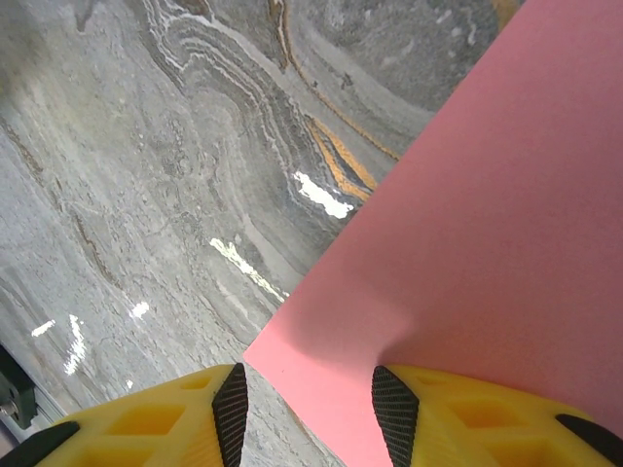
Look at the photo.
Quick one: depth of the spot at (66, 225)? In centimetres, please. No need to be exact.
15
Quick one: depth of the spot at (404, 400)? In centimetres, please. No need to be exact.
8
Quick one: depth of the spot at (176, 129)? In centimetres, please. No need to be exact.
10
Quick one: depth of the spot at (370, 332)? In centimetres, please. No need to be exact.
9
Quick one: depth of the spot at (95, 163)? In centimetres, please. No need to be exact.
12
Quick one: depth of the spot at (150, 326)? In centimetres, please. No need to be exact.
14
